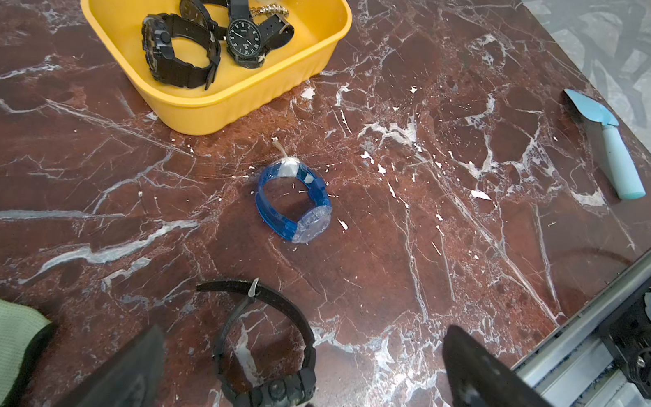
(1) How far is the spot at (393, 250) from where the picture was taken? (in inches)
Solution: 12 in
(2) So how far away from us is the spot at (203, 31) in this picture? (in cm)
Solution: 28 cm
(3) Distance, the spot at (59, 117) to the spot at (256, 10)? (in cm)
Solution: 25 cm
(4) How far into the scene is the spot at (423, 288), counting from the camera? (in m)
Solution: 0.29 m
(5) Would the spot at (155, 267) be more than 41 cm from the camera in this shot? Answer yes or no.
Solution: No
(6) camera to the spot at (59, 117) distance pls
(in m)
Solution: 0.23 m
